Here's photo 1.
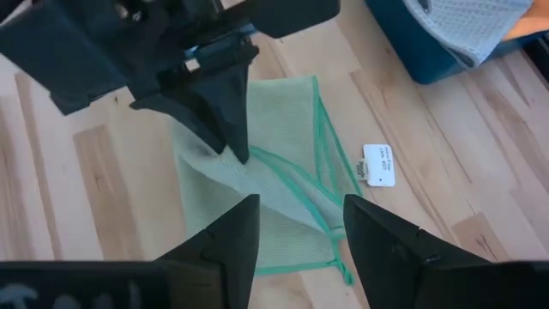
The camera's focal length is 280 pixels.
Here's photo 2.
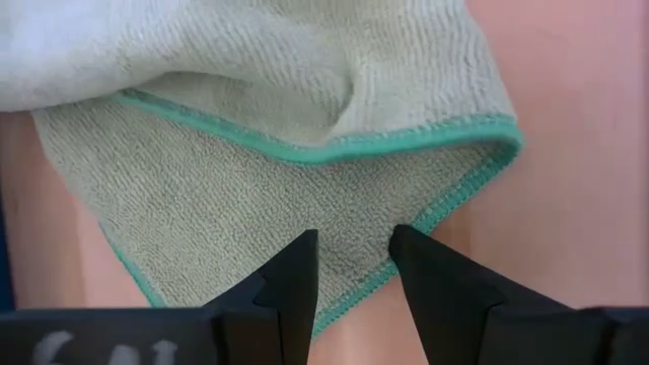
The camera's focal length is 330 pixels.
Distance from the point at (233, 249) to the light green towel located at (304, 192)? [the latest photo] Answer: approx 3.7 centimetres
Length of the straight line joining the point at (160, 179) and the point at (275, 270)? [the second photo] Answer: roughly 8.1 centimetres
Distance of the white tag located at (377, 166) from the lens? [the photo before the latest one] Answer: Depth: 31.9 centimetres.
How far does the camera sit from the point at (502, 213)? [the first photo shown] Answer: I'd estimate 31.5 centimetres.
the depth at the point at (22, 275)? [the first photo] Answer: The point at (22, 275) sits about 3.4 centimetres away.
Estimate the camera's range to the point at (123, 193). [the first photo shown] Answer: That's 29.5 centimetres.
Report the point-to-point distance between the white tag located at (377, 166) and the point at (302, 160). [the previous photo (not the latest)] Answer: Just about 9.0 centimetres.
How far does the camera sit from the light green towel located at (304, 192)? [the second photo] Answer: I'd say 11.8 centimetres.
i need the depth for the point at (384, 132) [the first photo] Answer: 33.2 centimetres from the camera.
